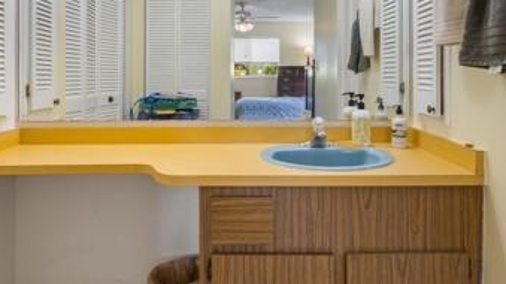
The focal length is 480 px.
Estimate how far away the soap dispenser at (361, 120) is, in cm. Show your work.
Edge pixels: (361, 94), (361, 146)
Actual size ≈ 23.5 cm
Size in pixels = 146 - 94 = 52 px
Distance = focal length × actual size / size in pixels = 480 × 23.5 / 52 = 216.9 cm
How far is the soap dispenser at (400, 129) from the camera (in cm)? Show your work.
Edge pixels: (399, 105), (399, 147)
Actual size ≈ 19.0 cm
Size in pixels = 147 - 105 = 42 px
Distance = focal length × actual size / size in pixels = 480 × 19.0 / 42 = 217.1 cm
